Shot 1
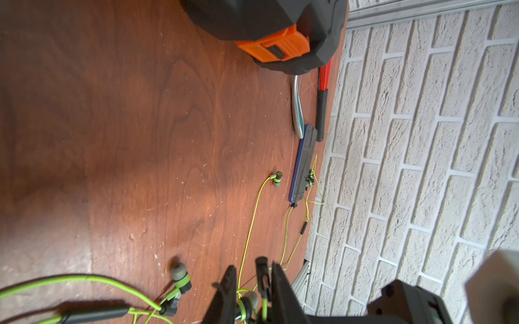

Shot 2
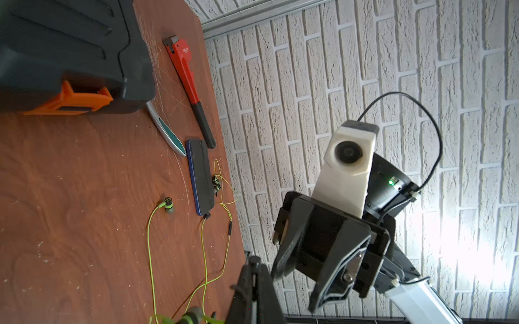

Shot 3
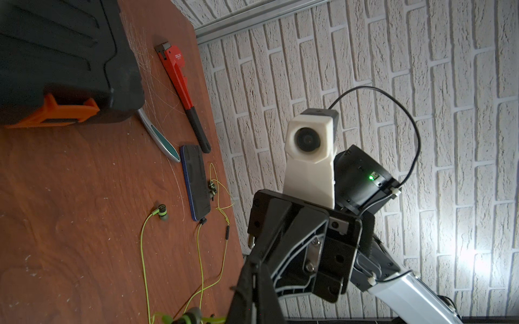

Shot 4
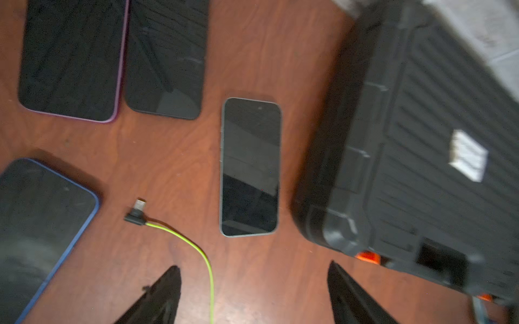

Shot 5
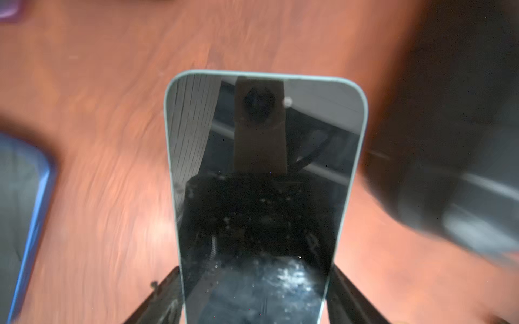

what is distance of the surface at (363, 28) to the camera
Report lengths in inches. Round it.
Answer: about 5 inches
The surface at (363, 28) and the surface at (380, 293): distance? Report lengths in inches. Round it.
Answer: about 10 inches
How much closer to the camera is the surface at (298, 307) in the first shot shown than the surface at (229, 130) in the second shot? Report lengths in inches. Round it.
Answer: 22 inches
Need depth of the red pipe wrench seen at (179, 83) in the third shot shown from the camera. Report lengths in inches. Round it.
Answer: about 14 inches
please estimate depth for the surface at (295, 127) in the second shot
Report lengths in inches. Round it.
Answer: about 23 inches
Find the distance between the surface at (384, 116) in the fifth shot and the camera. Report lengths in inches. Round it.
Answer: about 5 inches
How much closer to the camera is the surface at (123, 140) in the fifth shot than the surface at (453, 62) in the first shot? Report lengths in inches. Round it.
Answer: 12 inches
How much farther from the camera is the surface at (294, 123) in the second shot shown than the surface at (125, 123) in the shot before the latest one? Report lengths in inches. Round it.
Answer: 15 inches
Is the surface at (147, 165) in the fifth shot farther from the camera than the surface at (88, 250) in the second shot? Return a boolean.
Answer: false
